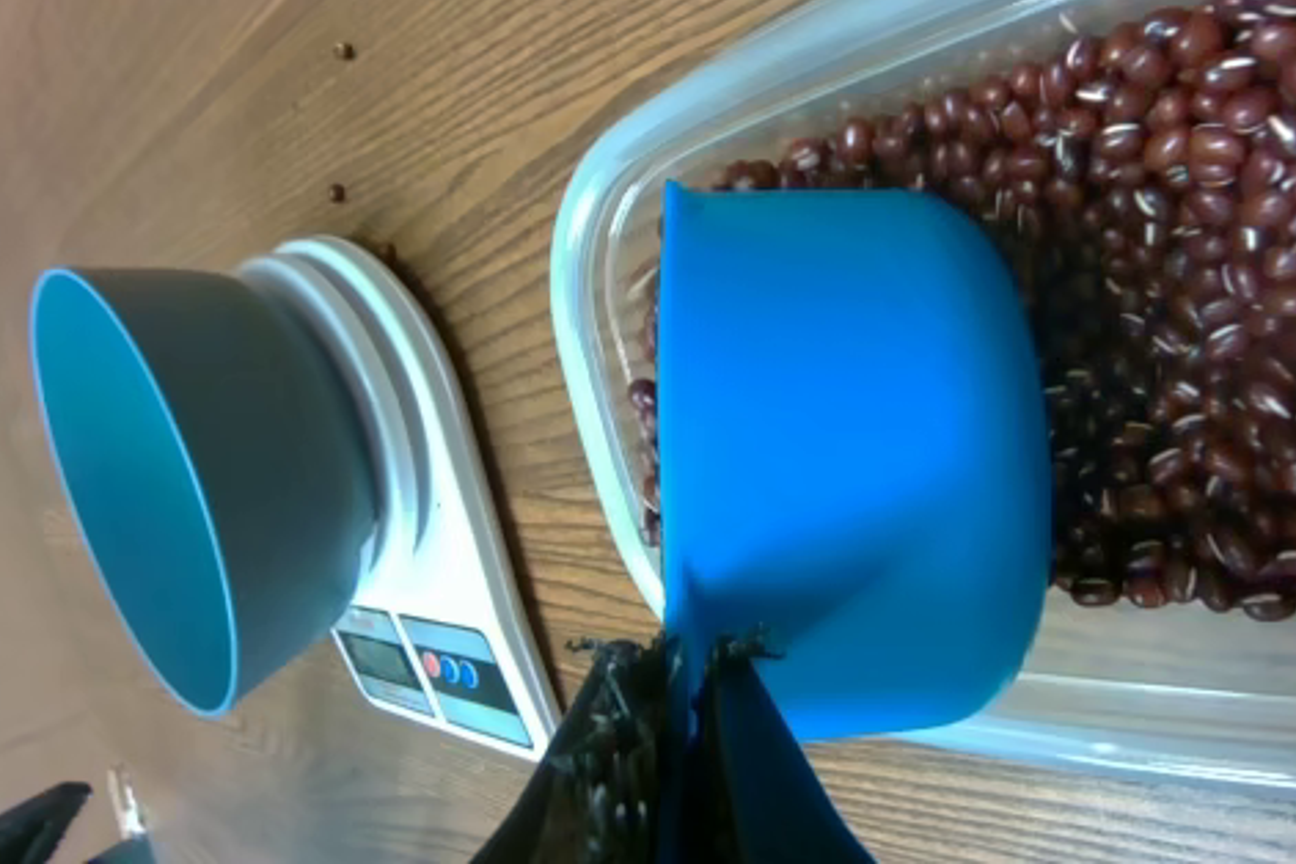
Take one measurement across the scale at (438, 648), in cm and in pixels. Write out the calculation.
Physical size ≈ 21.9 cm
Edges: (313, 238), (466, 738)
Size in the image = √((466 - 313)² + (738 - 238)²) = 523 px
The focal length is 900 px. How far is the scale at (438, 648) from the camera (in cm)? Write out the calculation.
Depth = focal length × physical size / size in the image = 900 × 21.9 / 523 = 37.7 cm
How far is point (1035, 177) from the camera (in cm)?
14.3
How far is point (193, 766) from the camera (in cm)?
76.3
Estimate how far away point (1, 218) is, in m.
0.735
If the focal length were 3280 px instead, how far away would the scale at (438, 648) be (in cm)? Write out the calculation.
Depth = focal length × physical size / size in the image = 3280 × 21.9 / 523 = 137.3 cm
